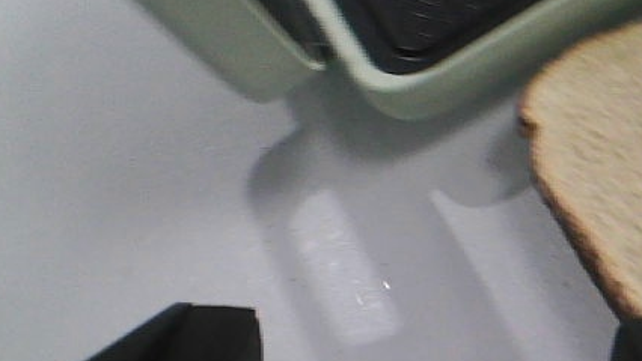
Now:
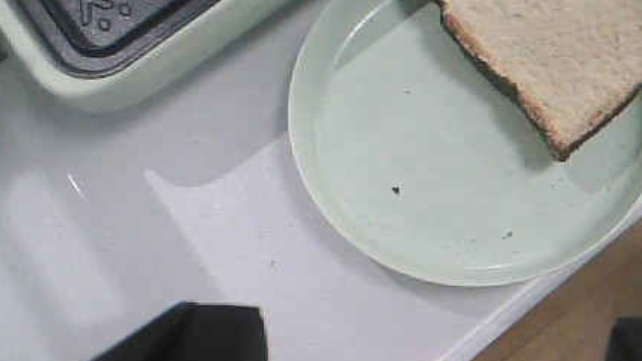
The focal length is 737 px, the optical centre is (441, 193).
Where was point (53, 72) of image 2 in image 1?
[370, 68]
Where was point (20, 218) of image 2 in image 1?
[307, 233]
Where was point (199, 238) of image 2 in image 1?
[484, 263]
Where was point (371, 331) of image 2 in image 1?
out of view
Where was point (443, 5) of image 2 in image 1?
out of view
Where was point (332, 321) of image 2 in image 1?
hidden
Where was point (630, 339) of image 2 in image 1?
on the gripper
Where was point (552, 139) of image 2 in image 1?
out of view
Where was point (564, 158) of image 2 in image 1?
out of view
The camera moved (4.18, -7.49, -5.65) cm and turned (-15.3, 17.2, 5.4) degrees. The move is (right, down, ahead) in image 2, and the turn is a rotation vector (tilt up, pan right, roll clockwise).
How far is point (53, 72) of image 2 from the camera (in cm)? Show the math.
In image 1: (370, 68)
Lens distortion: small
With the camera's turn undone = (370, 68) rotated by (15.3, -17.2, -5.4) degrees = (89, -151)
Disparity in y = -151 − 72 = -223 px
Pixels from centre = -151 − 193 = -344 px
Depth = (focal length × move down − pixels from centre × move ahead) / disparity = (737 × (-7.49) − (-344) × (-5.65)) / (-223) = (-5520.13 − 1943.6) / (-223) = -7463.73 / (-223) = 33.5 cm
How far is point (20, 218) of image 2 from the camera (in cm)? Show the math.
In image 1: (307, 233)
Lens distortion: small
With the camera's turn undone = (307, 233) rotated by (15.3, -17.2, -5.4) degrees = (46, 52)
Disparity in y = 52 − 218 = -166 px
Pixels from centre = 52 − 193 = -141 px
Depth = (focal length × move down − pixels from centre × move ahead) / disparity = (737 × (-7.49) − (-141) × (-5.65)) / (-166) = (-5520.13 − 796.65) / (-166) = -6316.78 / (-166) = 38.1 cm
